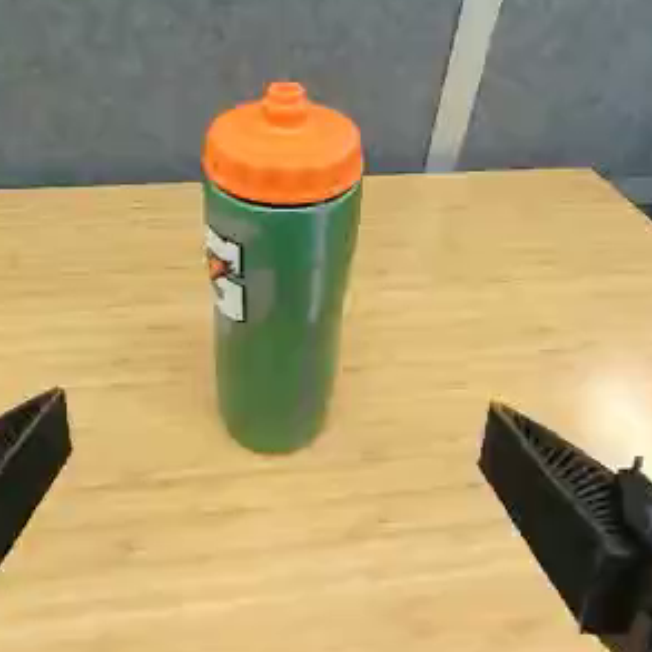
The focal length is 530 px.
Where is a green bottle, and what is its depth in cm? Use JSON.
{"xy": [281, 152], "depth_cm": 20.4}
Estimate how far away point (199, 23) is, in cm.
50.8
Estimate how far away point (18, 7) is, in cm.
47.6
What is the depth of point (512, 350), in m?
0.407
